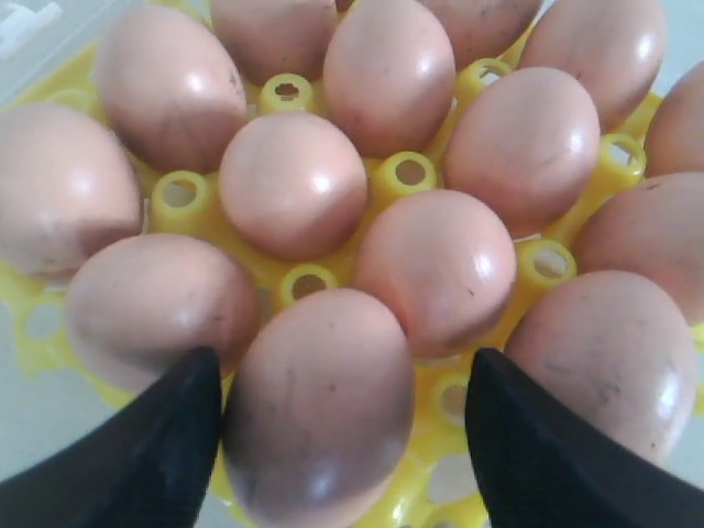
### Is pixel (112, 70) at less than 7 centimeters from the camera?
No.

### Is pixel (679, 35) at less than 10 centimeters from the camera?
No.

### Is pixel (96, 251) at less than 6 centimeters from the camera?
No.

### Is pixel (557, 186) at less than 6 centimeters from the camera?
No.

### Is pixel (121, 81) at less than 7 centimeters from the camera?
No.

